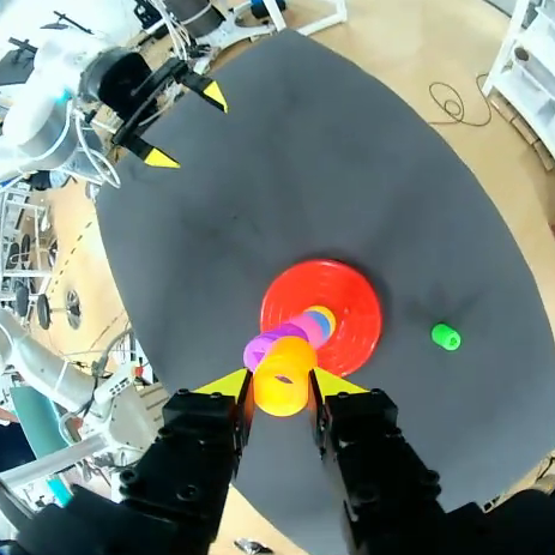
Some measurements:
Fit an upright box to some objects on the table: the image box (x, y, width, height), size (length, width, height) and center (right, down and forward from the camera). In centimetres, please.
green cup: [430, 322, 32, 29]; [3.2, 2.7, 5.1]; [21.9, 7.8, 27.7] cm

